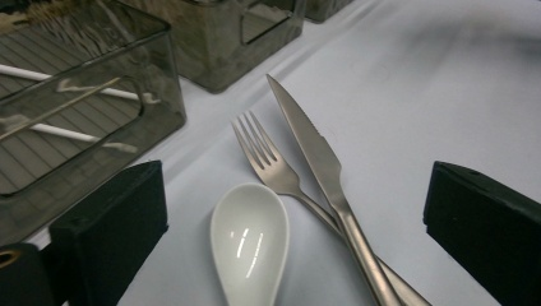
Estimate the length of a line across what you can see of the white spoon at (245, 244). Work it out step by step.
Real size ≈ 4.1 cm
Edge pixels: (212, 244), (287, 244)
Size in the image = 287 - 212 = 75 px
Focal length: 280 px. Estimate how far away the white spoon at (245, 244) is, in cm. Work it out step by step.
Distance from the camera = focal length · real size / size in the image = 280 · 4.1 / 75 = 15.3 cm
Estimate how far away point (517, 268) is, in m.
0.062
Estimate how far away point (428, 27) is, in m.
0.350
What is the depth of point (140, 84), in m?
0.165
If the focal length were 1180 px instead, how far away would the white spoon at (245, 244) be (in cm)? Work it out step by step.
Distance from the camera = focal length · real size / size in the image = 1180 · 4.1 / 75 = 64.5 cm
